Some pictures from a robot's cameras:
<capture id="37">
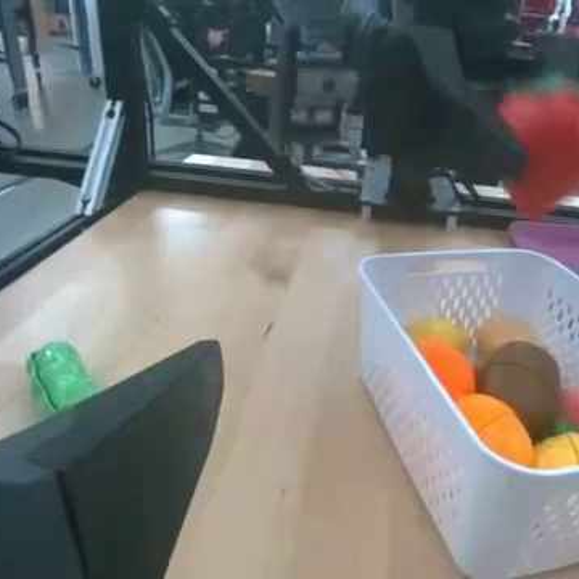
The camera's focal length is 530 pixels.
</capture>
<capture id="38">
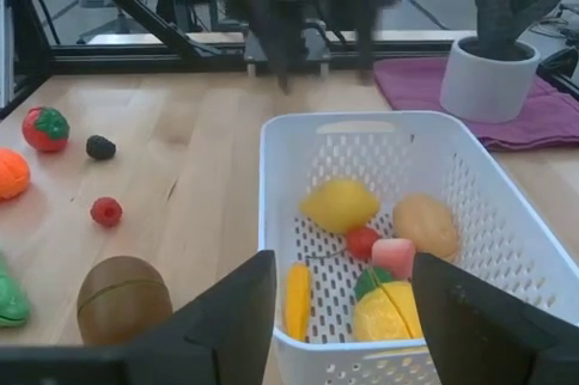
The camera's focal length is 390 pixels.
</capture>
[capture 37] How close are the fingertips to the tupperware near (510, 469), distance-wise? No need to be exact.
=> It measures 13 cm.
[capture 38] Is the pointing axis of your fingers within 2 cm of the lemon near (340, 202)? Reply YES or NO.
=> NO
